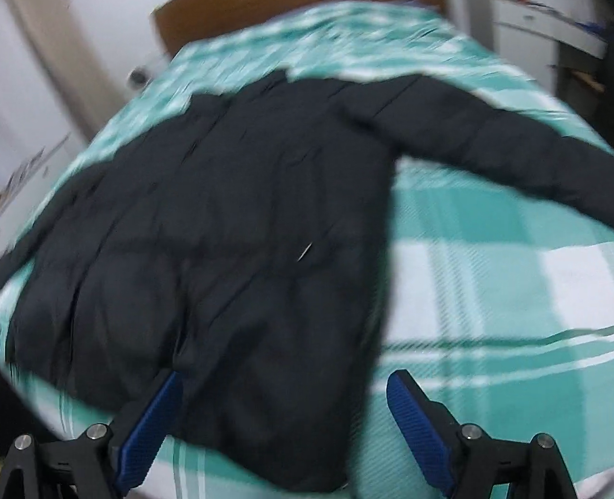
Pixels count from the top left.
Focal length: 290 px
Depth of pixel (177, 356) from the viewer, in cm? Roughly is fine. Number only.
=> 15
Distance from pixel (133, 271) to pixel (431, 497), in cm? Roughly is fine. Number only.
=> 25
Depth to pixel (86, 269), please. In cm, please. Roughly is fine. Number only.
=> 23
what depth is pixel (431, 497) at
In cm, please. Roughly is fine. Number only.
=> 11
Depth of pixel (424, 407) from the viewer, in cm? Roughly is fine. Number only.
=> 8
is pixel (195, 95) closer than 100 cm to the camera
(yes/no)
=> Yes.
